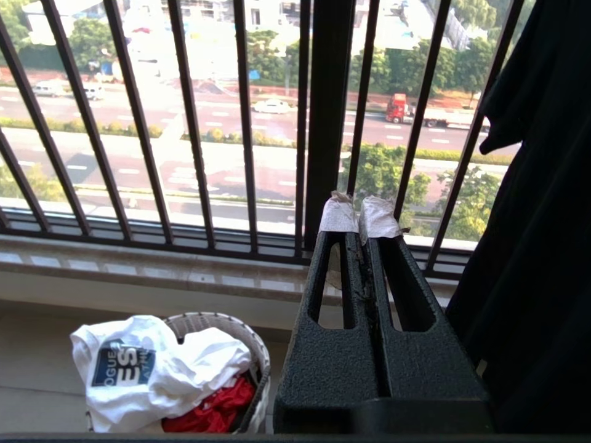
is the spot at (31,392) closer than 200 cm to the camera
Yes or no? yes
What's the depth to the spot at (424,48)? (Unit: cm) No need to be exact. 76 cm
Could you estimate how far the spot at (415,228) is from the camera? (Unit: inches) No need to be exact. 43 in
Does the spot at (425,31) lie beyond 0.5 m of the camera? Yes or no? yes
